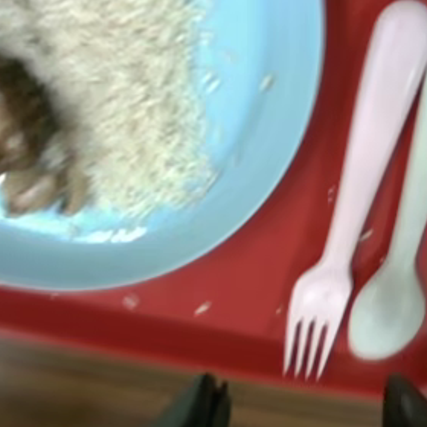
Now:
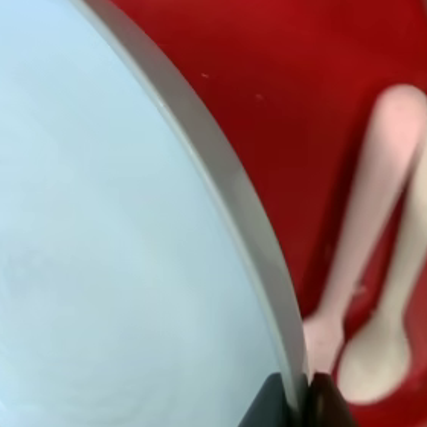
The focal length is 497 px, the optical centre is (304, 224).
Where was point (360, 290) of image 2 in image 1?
[367, 235]
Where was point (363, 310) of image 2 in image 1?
[372, 259]
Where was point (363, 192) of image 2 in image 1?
[366, 124]
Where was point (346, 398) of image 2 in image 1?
[360, 356]
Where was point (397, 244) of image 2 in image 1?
[403, 182]
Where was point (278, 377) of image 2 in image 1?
on the gripper
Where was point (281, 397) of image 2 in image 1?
on the gripper
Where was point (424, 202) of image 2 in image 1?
out of view
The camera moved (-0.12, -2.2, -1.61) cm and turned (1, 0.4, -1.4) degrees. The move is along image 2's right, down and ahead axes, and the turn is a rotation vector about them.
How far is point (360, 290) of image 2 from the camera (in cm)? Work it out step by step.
Same point in image 1: (367, 235)
Lens distortion: small
Without the rotation = (367, 235) rotated by (-1, -0.4, 1.4) degrees = (363, 245)
Parallax in y = 245 - 290 = -45 px
Pixels from centre = 245 - 224 = 21 px
Depth = (focal length * move down - pixels from centre * move ahead) / parallax = (497 * (-2.2) - 21 * (-1.61)) / (-45) = (-1093.4 - (-33.81)) / (-45) = -1059.59 / (-45) = 23.5 cm
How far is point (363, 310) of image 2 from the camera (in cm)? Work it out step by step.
Same point in image 1: (372, 259)
Lens distortion: small
Without the rotation = (372, 259) rotated by (-1, -0.4, 1.4) degrees = (368, 269)
Parallax in y = 269 - 310 = -41 px
Pixels from centre = 269 - 224 = 45 px
Depth = (focal length * move down - pixels from centre * move ahead) / parallax = (497 * (-2.2) - 45 * (-1.61)) / (-41) = (-1093.4 - (-72.45)) / (-41) = -1020.95 / (-41) = 24.9 cm
